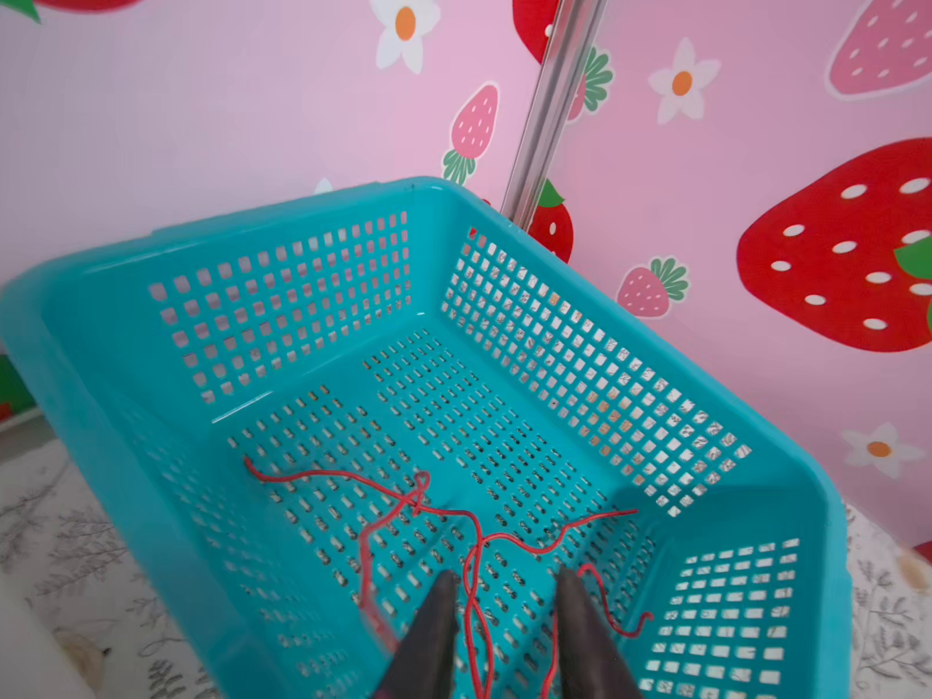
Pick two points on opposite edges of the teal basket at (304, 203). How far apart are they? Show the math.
Actual span ≈ 33.6 cm
Opposite edges: (60, 438), (789, 438)
Span in the image = 789 - 60 = 729 px
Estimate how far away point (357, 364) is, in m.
0.302
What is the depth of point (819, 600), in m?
0.178
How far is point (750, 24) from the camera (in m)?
0.323
